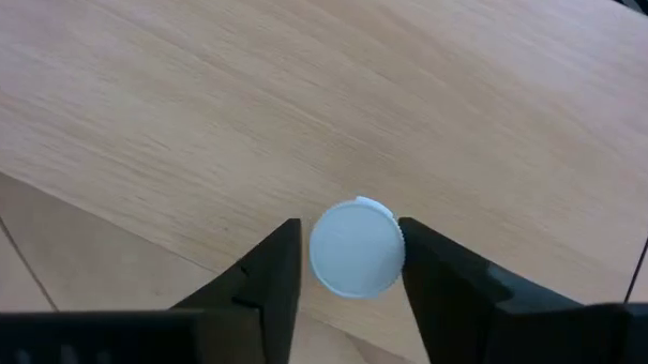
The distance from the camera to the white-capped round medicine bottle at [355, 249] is 9.5 cm.
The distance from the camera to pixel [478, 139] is 15.9 cm.
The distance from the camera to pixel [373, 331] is 15.2 cm.
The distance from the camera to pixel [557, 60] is 16.2 cm.
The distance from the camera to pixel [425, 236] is 9.2 cm.
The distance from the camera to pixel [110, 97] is 15.4 cm.
